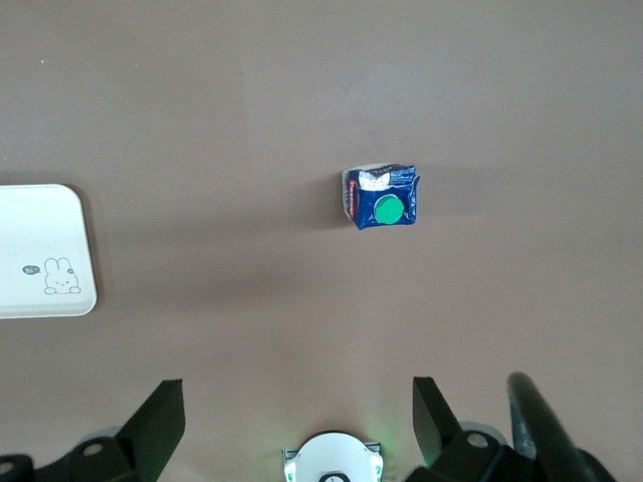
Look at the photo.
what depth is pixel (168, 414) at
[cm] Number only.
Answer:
13.4
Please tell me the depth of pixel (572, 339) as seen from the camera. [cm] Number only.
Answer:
68.9
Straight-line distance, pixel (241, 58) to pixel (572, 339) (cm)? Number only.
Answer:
72.9
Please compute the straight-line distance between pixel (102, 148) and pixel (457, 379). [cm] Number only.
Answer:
71.2
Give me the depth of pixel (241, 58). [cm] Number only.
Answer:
56.9
